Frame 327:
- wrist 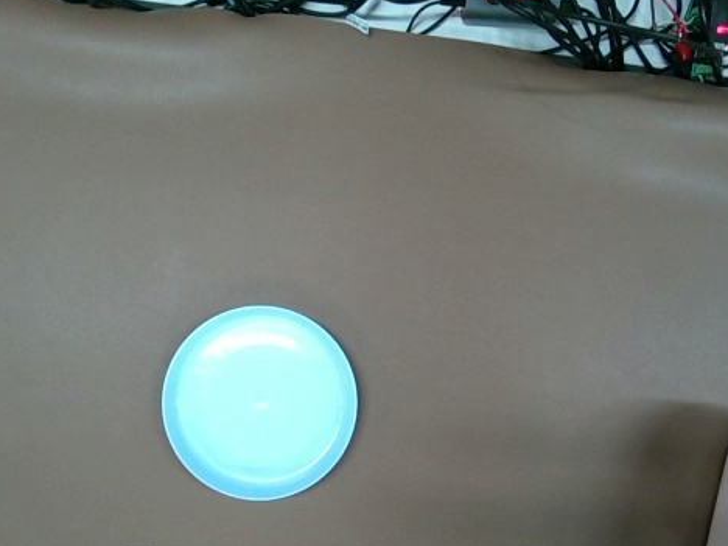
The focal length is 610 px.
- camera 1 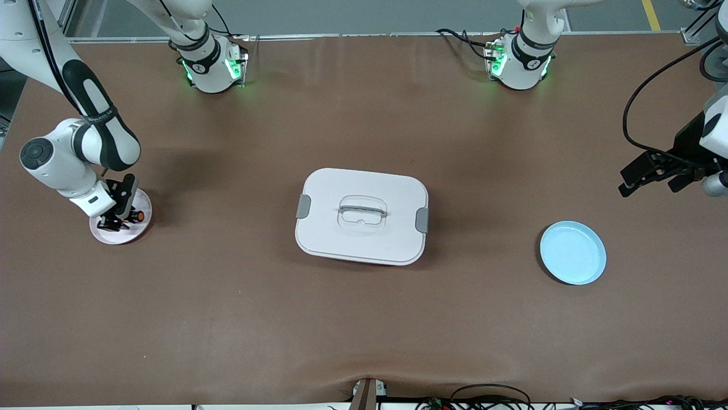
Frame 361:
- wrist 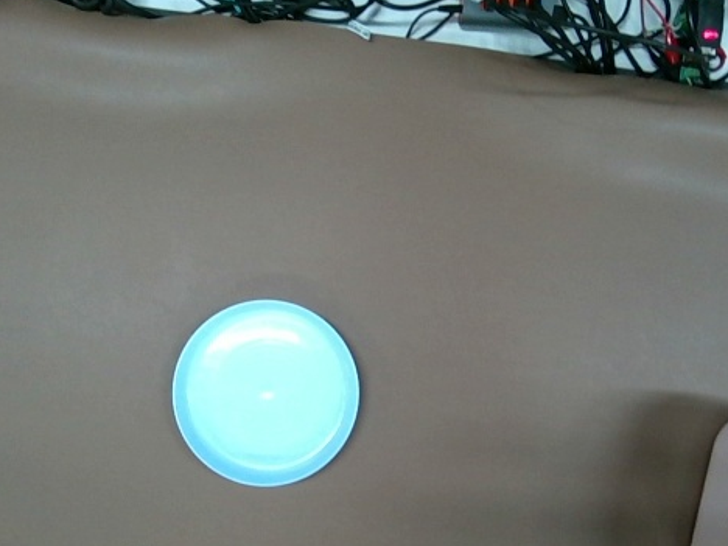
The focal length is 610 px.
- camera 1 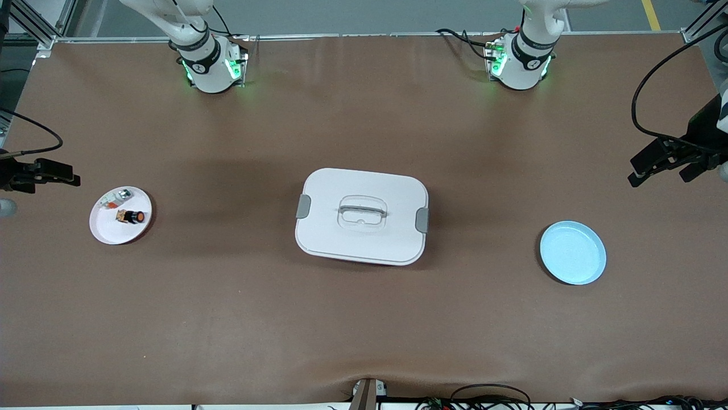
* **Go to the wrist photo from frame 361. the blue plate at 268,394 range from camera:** 612 millimeters
